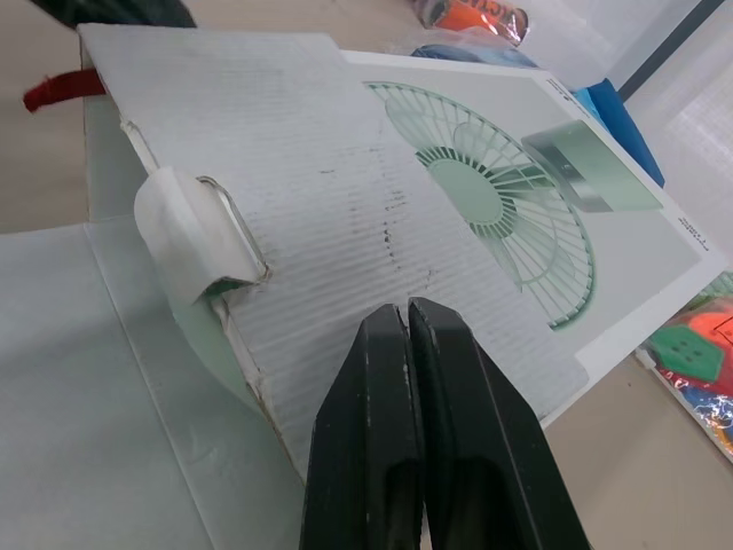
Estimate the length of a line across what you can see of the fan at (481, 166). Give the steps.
Actual size: about 10.6 cm
Endpoints: (417, 87), (589, 299)
Size in the image = sqrt((589 - 417)^2 + (299 - 87)^2) = 273 px
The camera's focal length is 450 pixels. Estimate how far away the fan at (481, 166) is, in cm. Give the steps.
Depth = focal length * actual size / size in the image = 450 * 10.6 / 273 = 17.5 cm
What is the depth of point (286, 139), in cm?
12.9
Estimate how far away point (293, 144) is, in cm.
12.9
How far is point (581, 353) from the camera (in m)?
0.133
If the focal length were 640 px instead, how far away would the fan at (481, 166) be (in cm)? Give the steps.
Depth = focal length * actual size / size in the image = 640 * 10.6 / 273 = 24.8 cm
